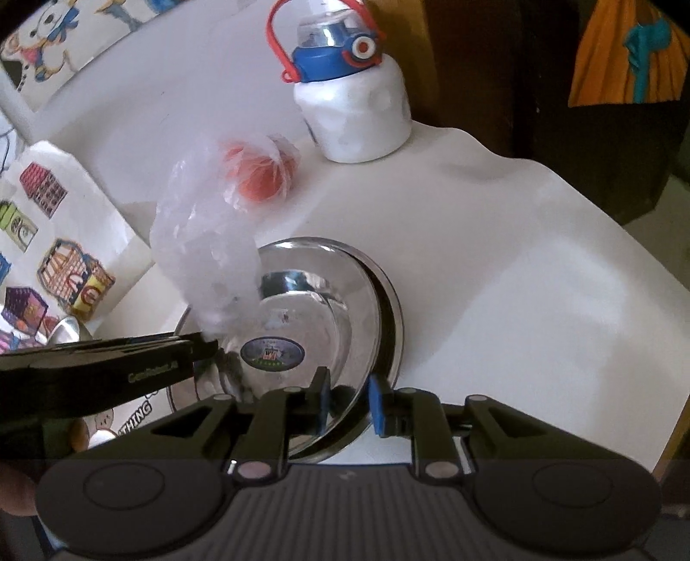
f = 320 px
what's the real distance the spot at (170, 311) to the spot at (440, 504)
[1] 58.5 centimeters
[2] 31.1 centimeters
[2]
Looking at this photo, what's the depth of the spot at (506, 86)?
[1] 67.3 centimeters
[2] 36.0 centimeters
[2]
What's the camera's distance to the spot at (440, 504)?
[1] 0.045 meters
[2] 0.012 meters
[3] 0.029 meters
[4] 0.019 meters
[1]
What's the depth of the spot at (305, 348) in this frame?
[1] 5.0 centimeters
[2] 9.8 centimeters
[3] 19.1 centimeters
[3]
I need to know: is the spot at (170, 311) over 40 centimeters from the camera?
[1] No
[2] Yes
[1]
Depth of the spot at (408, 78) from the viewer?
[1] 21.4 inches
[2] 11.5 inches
[2]
